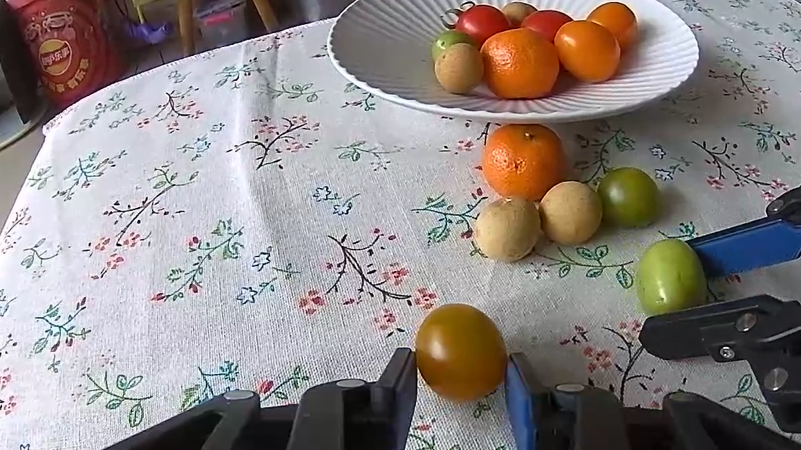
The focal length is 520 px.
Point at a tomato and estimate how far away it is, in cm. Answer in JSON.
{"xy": [461, 346], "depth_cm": 15.1}
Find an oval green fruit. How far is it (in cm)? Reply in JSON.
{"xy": [668, 274], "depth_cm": 17.3}
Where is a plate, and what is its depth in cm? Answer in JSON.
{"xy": [380, 37], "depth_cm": 28.8}
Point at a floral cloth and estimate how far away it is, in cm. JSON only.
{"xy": [234, 218], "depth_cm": 22.9}
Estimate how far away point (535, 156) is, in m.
0.22
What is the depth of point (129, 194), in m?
0.25
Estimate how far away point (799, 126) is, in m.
0.28
